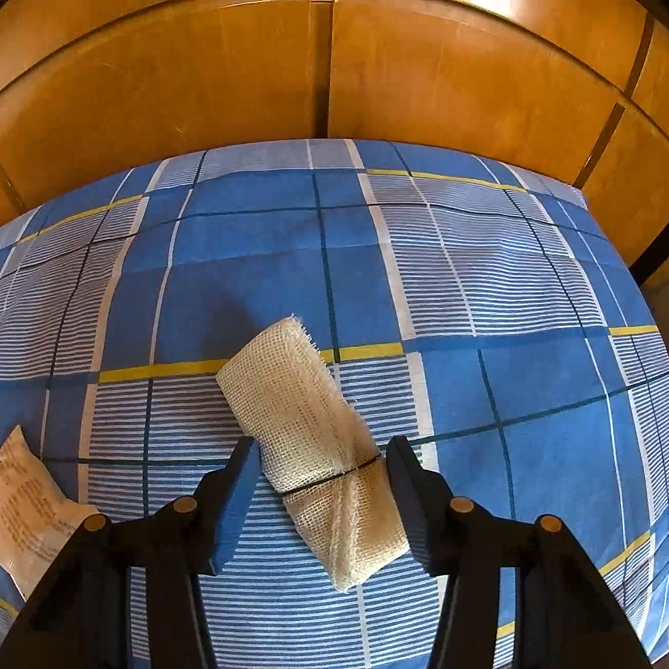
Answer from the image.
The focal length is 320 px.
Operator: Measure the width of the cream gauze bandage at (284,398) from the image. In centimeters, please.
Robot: 4.3
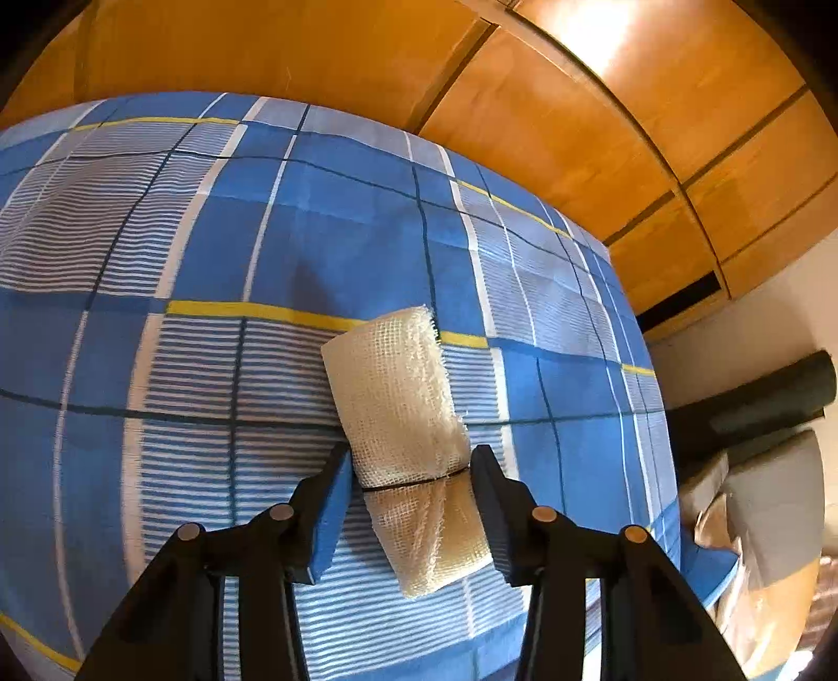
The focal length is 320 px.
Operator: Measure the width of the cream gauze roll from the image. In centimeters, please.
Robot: 4.4
